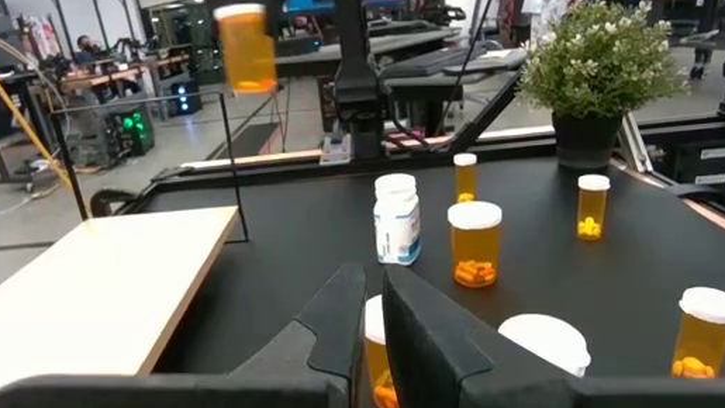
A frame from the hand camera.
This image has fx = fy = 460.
Operator: Quick one: is the round white cap seen at (707, 303) right or left of the gripper in the frame?
a: right
b: left
Robot: a
Operator: relative to the round white cap seen at (707, 303), is the white bottle down or up in the photo
a: down
b: up
Robot: b
Operator: Looking at this image, would you say the gripper sits to the right of the white bottle?
a: Yes
b: No
Robot: b
Operator: depth relative to the camera, the round white cap seen at (707, 303) vs the white bottle: farther or closer?
a: farther
b: closer
Robot: b
